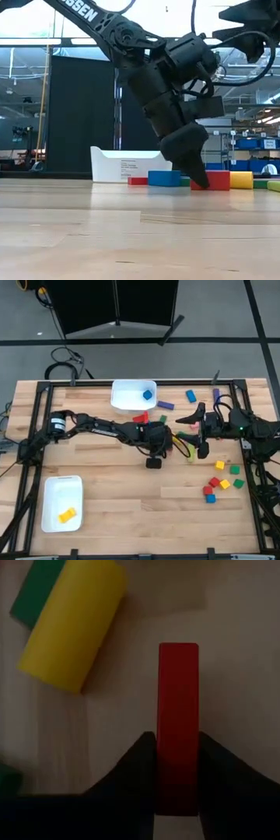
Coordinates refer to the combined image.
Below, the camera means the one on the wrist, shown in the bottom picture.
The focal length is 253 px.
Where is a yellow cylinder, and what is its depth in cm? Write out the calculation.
Location: (72, 630)
Opposite edges: (44, 605), (106, 633)
Apparent size = sqrt((106 - 44)^2 + (633 - 605)^2) = 68 px
True size ≈ 2.9 cm
Depth = focal length * true size / apparent size = 253 * 2.9 / 68 = 10.8 cm
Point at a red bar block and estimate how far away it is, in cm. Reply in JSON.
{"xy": [177, 693], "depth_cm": 8.7}
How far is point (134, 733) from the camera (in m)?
0.119
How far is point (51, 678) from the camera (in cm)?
10.7
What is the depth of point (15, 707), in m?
0.134
